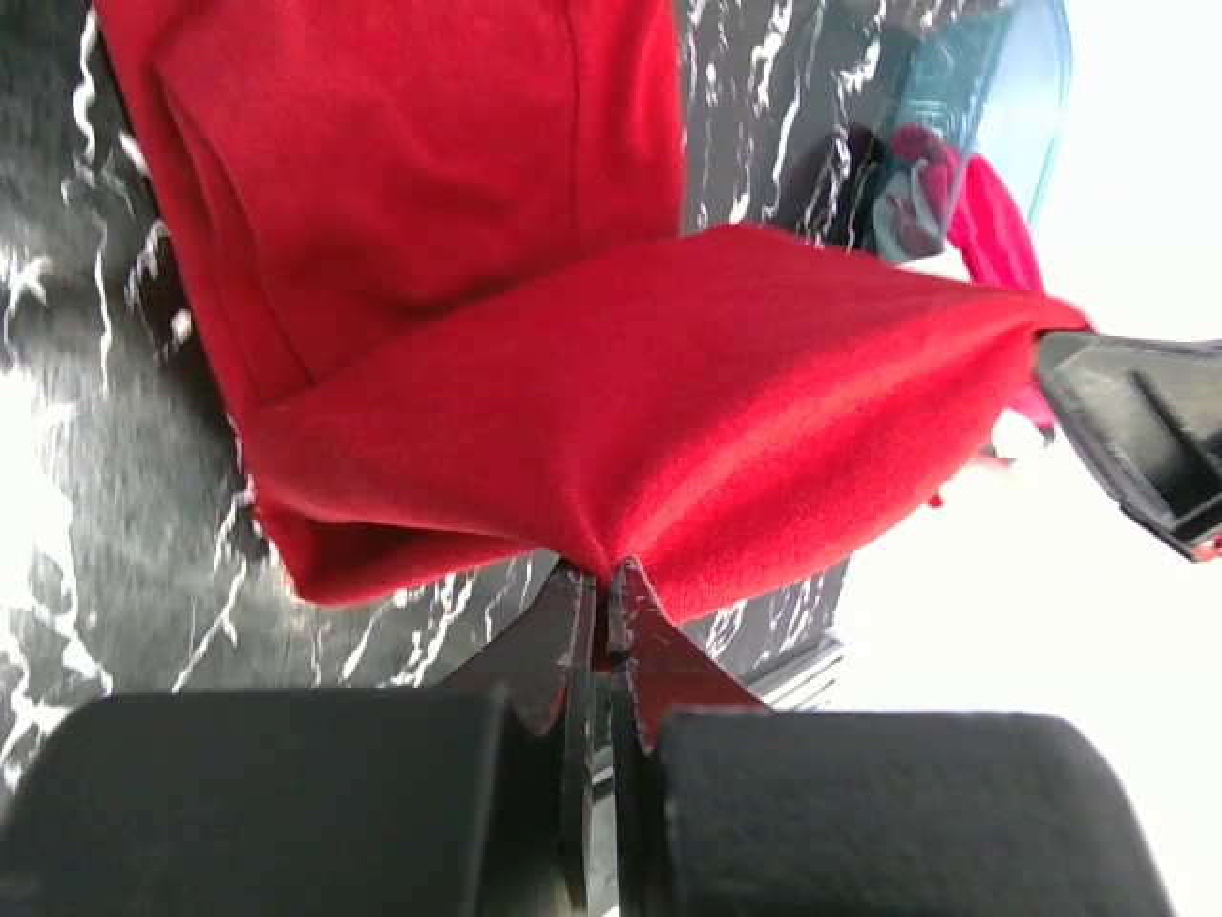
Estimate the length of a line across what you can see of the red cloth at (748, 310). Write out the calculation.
Real span ≈ 29.2 cm
Opposite edges: (195, 310), (1074, 310)
Span in the image = 1074 − 195 = 879 px
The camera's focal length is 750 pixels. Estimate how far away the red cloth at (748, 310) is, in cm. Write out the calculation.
Distance from the camera = focal length × real span / span in the image = 750 × 29.2 / 879 = 24.9 cm
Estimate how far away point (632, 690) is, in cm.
7.5
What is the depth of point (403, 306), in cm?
27.2
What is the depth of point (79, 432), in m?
0.212
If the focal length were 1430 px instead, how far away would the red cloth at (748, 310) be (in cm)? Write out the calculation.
Distance from the camera = focal length × real span / span in the image = 1430 × 29.2 / 879 = 47.5 cm
